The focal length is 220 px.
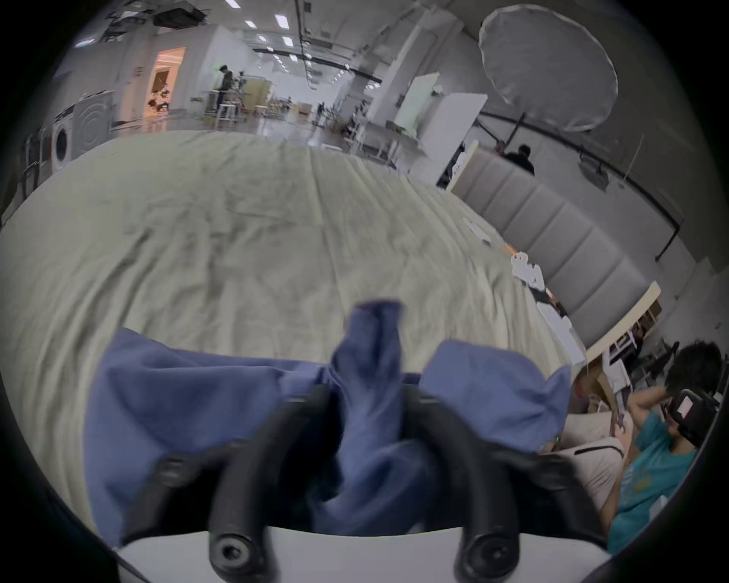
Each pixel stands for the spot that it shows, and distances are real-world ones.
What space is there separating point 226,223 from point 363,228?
21.3 cm

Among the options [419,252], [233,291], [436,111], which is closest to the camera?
[233,291]

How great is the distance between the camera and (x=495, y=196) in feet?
2.852

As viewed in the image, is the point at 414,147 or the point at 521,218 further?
the point at 414,147

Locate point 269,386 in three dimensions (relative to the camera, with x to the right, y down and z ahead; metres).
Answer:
(-0.062, 0.061, 0.122)

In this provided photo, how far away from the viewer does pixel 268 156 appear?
46.9 cm

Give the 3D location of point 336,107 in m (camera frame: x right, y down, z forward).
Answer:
(-0.861, -5.523, 4.860)

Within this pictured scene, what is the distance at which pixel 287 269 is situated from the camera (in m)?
0.218

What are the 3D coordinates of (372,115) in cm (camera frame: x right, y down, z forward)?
(18.7, -441.2, 420.4)

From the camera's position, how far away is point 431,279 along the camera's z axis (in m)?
0.325

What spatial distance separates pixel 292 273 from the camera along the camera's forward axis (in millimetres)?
216

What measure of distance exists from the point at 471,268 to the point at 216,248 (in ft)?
1.496

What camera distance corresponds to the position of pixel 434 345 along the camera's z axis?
226 millimetres

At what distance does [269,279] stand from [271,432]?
0.533 ft

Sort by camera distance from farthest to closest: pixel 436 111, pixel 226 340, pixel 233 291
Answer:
pixel 436 111 > pixel 233 291 > pixel 226 340

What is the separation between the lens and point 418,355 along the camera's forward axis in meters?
0.208

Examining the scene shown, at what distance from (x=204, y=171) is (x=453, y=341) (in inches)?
20.15

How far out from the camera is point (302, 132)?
374.0 cm

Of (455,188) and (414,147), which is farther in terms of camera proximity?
(414,147)

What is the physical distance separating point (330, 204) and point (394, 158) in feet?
14.015

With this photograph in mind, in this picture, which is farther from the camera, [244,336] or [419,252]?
[419,252]

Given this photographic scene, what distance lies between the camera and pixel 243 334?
15.0cm

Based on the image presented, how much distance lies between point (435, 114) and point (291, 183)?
379.0cm
